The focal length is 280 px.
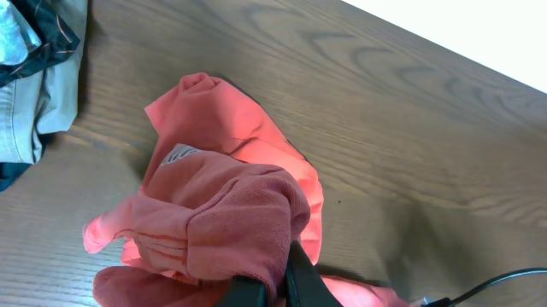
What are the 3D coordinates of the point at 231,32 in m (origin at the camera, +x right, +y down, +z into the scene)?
(-0.067, -0.183, 0.417)

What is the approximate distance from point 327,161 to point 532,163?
56.0cm

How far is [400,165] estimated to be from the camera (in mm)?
497

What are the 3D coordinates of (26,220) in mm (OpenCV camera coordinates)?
(-267, 71, 294)

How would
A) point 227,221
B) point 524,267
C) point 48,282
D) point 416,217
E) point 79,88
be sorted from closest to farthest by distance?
point 227,221, point 48,282, point 79,88, point 416,217, point 524,267

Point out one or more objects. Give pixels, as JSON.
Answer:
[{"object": "shirt", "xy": [222, 196]}]

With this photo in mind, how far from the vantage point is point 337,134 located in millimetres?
458

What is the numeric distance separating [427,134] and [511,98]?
312 mm

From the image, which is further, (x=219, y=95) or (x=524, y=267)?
(x=524, y=267)

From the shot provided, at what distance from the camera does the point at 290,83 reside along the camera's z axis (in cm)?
44.0

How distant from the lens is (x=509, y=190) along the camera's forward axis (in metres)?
0.601

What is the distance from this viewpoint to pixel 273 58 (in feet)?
1.434

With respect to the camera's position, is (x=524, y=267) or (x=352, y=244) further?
(x=524, y=267)

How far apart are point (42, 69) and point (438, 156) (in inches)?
24.14

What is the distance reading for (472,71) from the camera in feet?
2.030

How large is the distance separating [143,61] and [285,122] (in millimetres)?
214

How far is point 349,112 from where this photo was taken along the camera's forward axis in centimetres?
47.4

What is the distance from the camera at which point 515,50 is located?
0.580 meters
